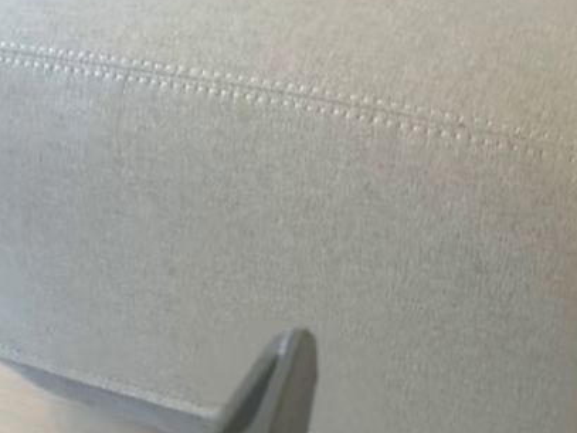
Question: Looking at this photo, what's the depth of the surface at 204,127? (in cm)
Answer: 37.6 centimetres

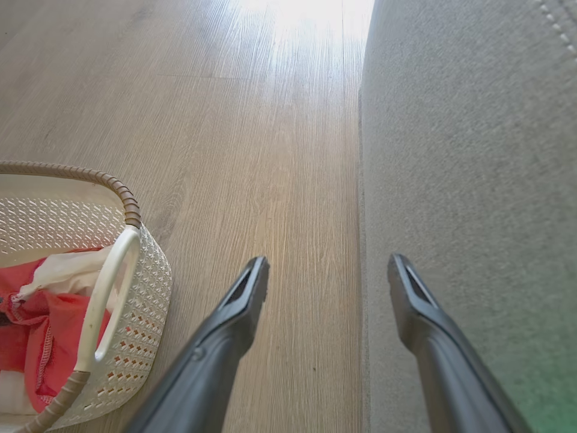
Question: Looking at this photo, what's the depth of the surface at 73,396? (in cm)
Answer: 18.9 centimetres

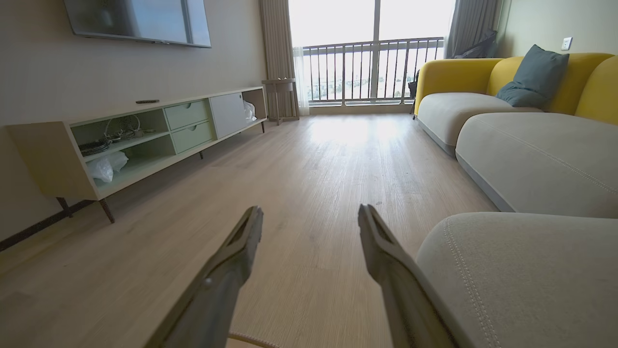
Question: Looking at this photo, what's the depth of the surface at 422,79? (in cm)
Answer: 241.7 centimetres

